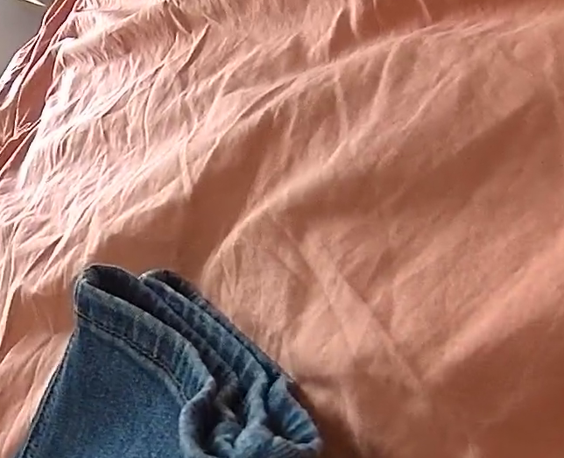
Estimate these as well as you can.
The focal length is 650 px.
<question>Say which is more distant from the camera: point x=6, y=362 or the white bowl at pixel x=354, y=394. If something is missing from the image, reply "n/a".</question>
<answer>n/a</answer>
<question>Which one is more distant from the lens: point x=20, y=367 or point x=251, y=316?</question>
<answer>point x=20, y=367</answer>
<question>Depth of point x=465, y=358 from the viewer? Roughly is fine.</question>
<answer>approximately 15 cm</answer>
